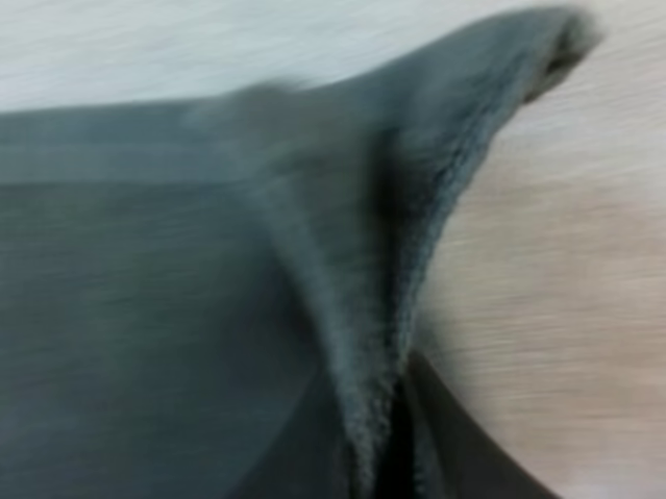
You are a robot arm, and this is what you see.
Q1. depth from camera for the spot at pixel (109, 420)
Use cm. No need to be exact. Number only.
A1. 16

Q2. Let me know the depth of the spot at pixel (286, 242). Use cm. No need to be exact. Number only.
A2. 16

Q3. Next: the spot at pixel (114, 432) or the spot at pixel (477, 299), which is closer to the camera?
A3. spot at pixel (114, 432)

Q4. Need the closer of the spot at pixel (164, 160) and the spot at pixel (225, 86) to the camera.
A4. spot at pixel (164, 160)

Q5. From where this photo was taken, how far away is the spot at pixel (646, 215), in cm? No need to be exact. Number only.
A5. 19

